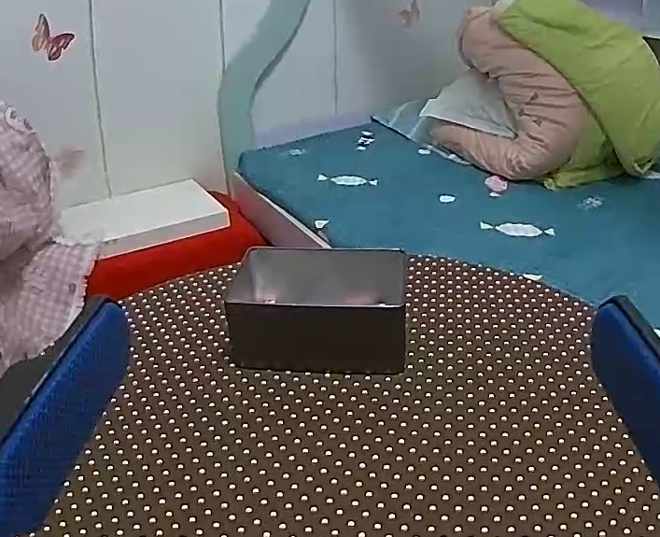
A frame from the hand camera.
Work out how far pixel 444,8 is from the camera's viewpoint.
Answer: around 1.939 meters
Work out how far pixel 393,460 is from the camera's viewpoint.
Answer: around 0.386 meters
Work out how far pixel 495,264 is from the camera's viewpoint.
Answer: around 1.157 meters
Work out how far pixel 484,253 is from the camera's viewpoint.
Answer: around 1.201 meters
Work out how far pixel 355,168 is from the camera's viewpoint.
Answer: around 1.640 meters
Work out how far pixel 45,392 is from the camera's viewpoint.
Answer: around 0.089 meters
